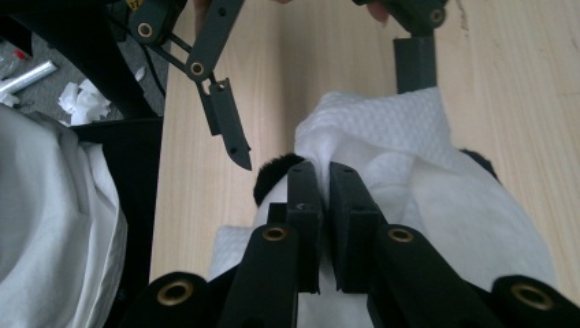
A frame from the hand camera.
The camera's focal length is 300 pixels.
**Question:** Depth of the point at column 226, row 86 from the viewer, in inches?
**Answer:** Roughly 4.8 inches.

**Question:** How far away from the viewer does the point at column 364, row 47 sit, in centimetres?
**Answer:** The camera is 25.6 centimetres from the point at column 364, row 47.

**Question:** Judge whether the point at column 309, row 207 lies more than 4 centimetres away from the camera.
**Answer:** yes

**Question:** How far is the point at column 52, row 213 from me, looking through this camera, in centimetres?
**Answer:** Looks like 26.8 centimetres.

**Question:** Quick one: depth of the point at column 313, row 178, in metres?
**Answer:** I'd say 0.095 metres.

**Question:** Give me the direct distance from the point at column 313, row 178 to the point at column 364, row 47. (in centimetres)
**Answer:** Estimated: 20.1 centimetres.

